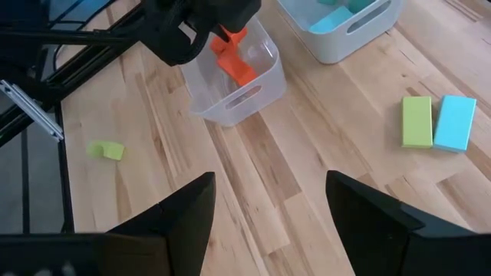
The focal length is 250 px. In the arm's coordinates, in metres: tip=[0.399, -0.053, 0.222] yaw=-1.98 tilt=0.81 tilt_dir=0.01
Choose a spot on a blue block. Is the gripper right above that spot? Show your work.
Blue block: pixel (454, 125)
Spot straight below the gripper: (331, 214)
Gap right in the image ~ 0.142 m
Gap up in the image ~ 0.091 m
Image right, in the arm's axes = (cos(yaw), sin(yaw)) = (cos(-1.98), sin(-1.98)) = (-0.398, -0.917)
Image up, in the arm's axes = (-sin(yaw), cos(yaw)) = (0.917, -0.398)
Move = gap right * image right + gap up * image up = 0.142 * (-0.398, -0.917) + 0.091 * (0.917, -0.398) = (0.027, -0.166) m
New position = tip + move = (0.399, -0.053) + (0.027, -0.166) = (0.426, -0.219) m
Distance to move = sqrt(0.027**2 + (-0.166)**2) = 0.168 m
Lined up (within 0.02 m)? 0.168 >= 0.02, so no
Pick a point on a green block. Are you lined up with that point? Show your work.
Green block: pixel (416, 104)
Spot straight below the gripper: (331, 214)
Gap right in the image ~ 0.112 m
Gap up in the image ~ 0.122 m
Image right, in the arm's axes = (cos(yaw), sin(yaw)) = (cos(-1.98), sin(-1.98)) = (-0.398, -0.917)
Image up, in the arm's axes = (-sin(yaw), cos(yaw)) = (0.917, -0.398)
Move = gap right * image right + gap up * image up = 0.112 * (-0.398, -0.917) + 0.122 * (0.917, -0.398) = (0.067, -0.151) m
New position = tip + move = (0.399, -0.053) + (0.067, -0.151) = (0.466, -0.204) m
Distance to move = sqrt(0.067**2 + (-0.151)**2) = 0.165 m
Lined up (within 0.02 m)? 0.165 >= 0.02, so no
